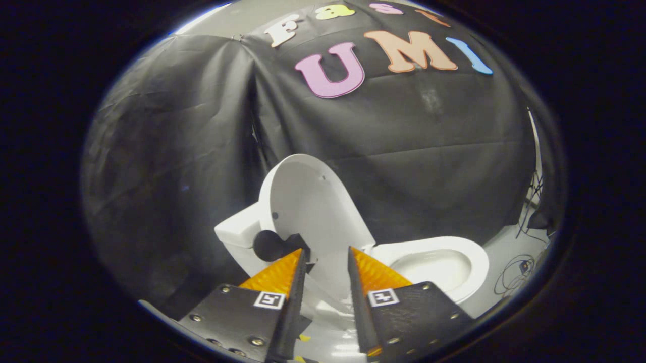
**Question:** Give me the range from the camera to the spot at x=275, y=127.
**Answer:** 67.2 centimetres.

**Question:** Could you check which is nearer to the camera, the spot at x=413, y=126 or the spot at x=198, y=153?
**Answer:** The spot at x=198, y=153.

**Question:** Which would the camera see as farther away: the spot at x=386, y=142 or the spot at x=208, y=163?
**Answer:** The spot at x=386, y=142.

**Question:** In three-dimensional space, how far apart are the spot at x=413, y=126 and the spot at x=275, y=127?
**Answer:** 59.6 centimetres.

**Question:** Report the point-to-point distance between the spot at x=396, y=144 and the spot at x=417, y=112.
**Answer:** 18.9 centimetres.

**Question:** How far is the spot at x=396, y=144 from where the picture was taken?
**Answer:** 62.5 centimetres.

